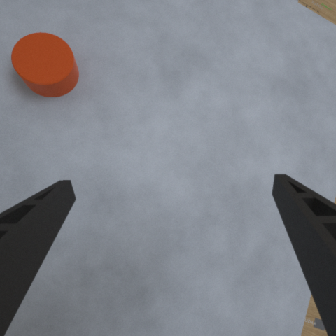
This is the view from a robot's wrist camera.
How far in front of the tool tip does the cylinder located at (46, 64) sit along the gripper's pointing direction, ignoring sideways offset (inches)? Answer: 4.3 in
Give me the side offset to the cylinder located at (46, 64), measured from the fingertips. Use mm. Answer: 100 mm to the left
